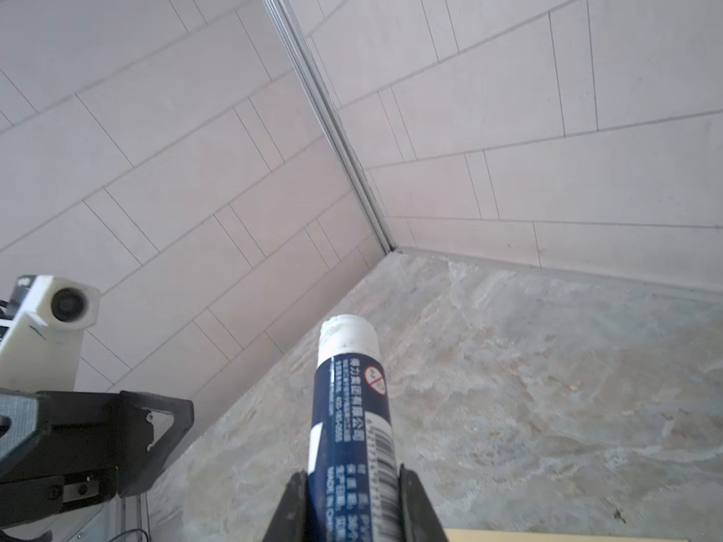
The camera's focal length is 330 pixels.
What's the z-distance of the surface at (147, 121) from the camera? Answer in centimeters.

Depth: 61.0 centimeters.

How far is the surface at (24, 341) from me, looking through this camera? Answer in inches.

About 8.1 inches.

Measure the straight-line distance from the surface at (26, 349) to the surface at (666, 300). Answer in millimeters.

Just about 636 millimeters.

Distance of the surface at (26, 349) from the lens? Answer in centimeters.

20.7 centimeters or so.

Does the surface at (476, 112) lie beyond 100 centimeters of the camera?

No.

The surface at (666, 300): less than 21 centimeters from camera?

No.

